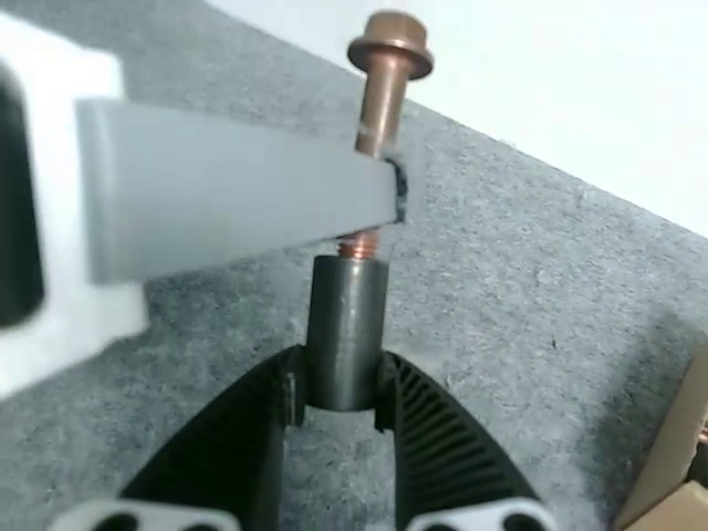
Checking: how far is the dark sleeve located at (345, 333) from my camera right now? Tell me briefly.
The range from the camera to the dark sleeve located at (345, 333) is 0.116 m.
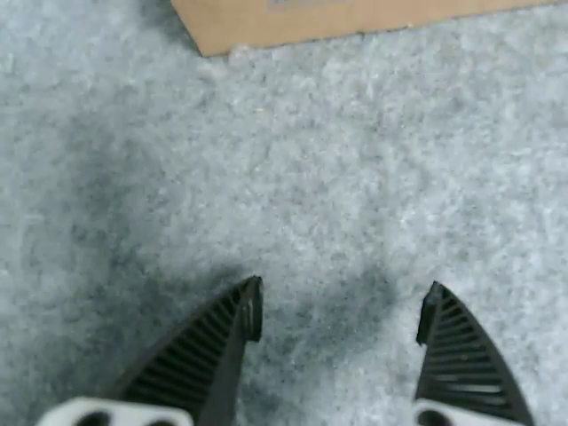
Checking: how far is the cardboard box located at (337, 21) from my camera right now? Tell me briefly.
The range from the camera to the cardboard box located at (337, 21) is 0.151 m.
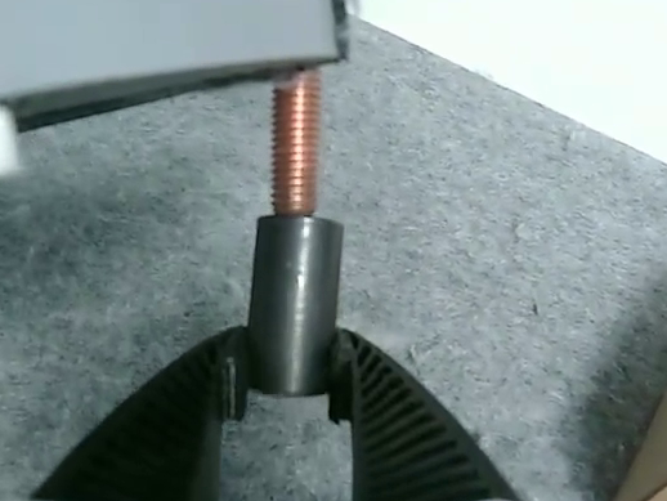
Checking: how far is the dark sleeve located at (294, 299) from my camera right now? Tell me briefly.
The range from the camera to the dark sleeve located at (294, 299) is 0.118 m.
